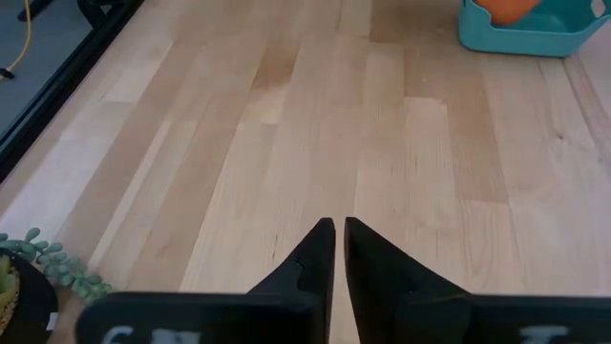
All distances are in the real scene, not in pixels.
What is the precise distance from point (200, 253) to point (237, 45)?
30.3 cm

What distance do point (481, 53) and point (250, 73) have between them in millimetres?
301

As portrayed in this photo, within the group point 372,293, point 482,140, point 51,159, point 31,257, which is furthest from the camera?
point 51,159

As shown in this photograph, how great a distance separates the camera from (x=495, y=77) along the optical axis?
37.1 centimetres

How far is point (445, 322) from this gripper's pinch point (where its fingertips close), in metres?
0.07

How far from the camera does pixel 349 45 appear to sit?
16.63 inches

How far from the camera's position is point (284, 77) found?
0.40 meters

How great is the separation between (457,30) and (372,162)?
10.14 inches

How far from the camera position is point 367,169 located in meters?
0.31

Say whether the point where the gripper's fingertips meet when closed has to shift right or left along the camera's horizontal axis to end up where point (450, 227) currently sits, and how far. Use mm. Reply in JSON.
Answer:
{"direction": "right", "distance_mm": 116}

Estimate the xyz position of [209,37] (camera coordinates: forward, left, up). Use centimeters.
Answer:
(45.3, 14.6, 20.3)

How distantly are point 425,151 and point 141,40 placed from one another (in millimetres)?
436

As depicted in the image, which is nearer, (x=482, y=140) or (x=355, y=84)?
(x=482, y=140)

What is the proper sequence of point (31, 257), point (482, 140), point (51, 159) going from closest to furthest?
point (31, 257) < point (482, 140) < point (51, 159)

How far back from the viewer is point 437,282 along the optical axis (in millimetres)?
62

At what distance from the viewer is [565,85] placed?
1.171ft

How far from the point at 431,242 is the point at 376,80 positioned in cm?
21.0

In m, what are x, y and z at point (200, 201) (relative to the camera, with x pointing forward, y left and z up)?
(0.306, 0.107, -0.026)

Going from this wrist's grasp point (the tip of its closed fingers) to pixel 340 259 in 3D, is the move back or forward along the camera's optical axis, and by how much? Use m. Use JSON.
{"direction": "forward", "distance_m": 0.157}

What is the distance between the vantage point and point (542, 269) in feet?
0.82

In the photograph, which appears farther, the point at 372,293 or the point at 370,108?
the point at 370,108

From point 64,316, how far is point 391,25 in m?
0.50

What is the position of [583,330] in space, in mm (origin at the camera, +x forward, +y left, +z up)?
(36, -32, -18)

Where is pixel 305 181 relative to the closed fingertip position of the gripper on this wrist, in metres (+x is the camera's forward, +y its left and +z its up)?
(0.201, 0.012, 0.013)

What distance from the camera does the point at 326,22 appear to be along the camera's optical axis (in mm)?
455

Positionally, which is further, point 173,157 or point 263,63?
point 263,63

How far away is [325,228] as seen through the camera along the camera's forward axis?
0.10 metres
